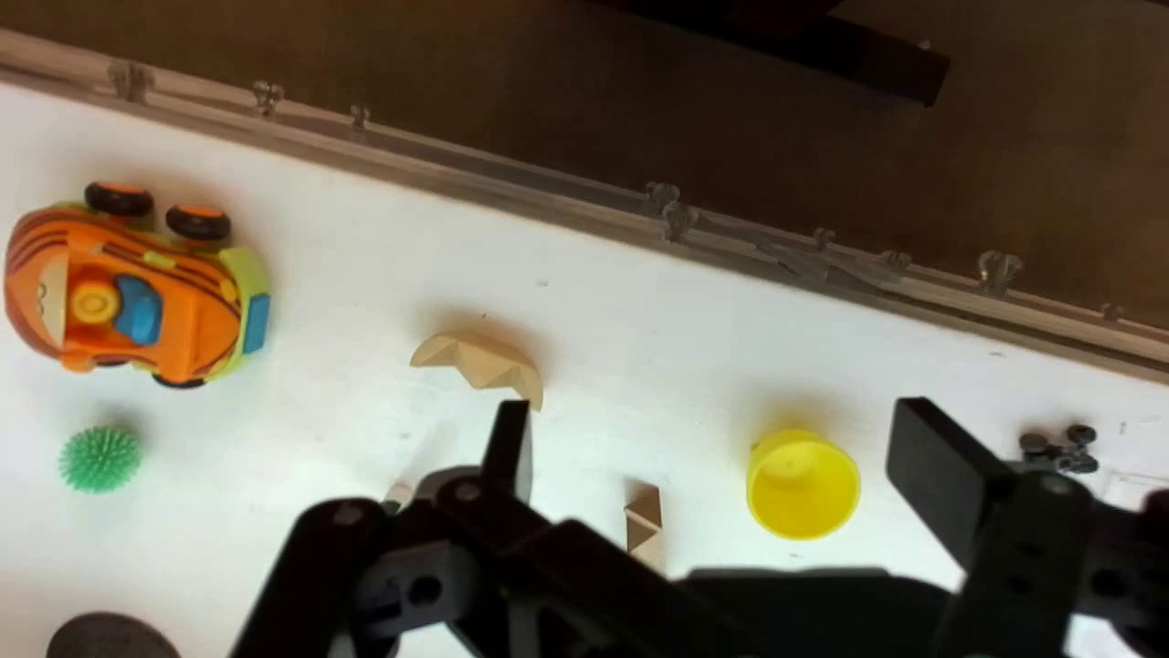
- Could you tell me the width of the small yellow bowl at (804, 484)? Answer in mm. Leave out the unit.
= 60
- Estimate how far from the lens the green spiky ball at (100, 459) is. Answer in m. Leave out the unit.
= 0.370
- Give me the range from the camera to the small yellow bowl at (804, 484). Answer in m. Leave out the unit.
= 0.361
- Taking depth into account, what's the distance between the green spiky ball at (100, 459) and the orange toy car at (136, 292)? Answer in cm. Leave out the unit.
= 11.1
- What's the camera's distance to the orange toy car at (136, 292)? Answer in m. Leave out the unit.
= 0.325
